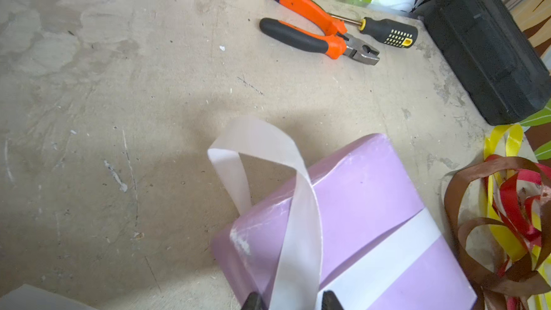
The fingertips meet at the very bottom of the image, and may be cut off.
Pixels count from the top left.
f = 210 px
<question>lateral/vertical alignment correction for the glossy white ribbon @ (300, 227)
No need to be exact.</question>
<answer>Just 0.00 m to the right and 0.02 m up.</answer>
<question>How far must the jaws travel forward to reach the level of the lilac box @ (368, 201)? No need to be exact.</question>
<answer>0.05 m along the approach axis.</answer>
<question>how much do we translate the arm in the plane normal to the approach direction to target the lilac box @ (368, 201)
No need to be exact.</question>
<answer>The offset is 0.05 m to the right and 0.02 m up.</answer>
